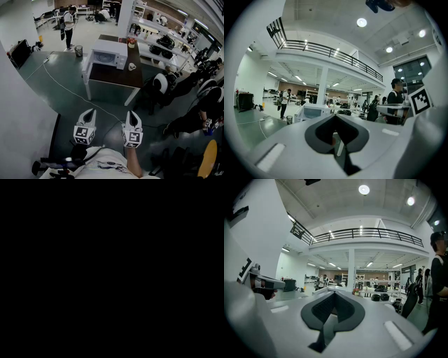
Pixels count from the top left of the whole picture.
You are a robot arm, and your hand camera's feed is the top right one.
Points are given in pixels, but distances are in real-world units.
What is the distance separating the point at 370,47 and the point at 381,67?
2445 mm

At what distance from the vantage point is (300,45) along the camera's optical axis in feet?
5.844

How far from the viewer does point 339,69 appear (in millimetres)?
2125

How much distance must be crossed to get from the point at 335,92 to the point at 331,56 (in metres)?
4.535

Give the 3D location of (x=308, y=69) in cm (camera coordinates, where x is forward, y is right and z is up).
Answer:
(271.3, -154.6, 115.1)

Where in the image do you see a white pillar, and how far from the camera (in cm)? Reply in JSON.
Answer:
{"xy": [322, 89], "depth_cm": 182.7}

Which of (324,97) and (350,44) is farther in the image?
(350,44)

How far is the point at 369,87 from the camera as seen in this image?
16.121ft

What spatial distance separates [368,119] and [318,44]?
3454 millimetres

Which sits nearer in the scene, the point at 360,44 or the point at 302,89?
the point at 360,44

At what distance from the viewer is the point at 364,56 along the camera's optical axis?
132.81 inches

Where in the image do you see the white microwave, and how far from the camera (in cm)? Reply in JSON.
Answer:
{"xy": [312, 111], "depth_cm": 79.0}

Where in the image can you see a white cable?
(260, 126)

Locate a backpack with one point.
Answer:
[280, 97]

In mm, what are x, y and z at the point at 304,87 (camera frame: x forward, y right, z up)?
(5598, -3533, 186)

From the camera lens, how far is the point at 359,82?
12.271 ft

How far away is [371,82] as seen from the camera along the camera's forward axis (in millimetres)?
2873

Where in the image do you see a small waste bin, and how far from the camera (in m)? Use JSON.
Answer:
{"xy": [290, 120], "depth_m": 1.263}

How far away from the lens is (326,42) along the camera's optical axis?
3709mm

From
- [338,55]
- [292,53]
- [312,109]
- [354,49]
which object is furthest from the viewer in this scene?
[354,49]

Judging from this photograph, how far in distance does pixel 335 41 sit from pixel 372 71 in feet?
12.571

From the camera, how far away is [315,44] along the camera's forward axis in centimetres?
201.7
